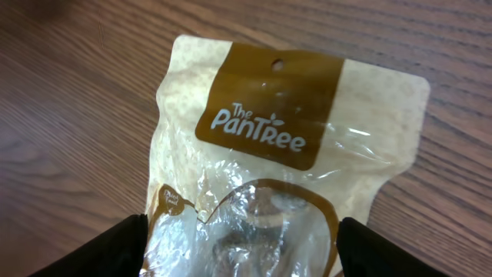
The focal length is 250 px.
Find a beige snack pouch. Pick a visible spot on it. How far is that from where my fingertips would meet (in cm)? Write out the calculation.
Where the fingertips would meet: at (243, 229), depth: about 9.5 cm
Beige snack pouch: at (286, 137), depth: about 14.5 cm
Ahead = object depth - fingertip depth = 14.5 - 9.5 = 5.0 cm
Right of the fingertips: about 2.5 cm
Down from the fingertips: about -3.5 cm
Straight-line distance = sqrt(ahead^2 + right^2 + down^2) = sqrt(5.0^2 + 2.5^2 + (-3.5)^2) = 6.6 cm
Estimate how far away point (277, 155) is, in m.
0.14
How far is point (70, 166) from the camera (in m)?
0.21
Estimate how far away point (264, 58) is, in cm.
15.3
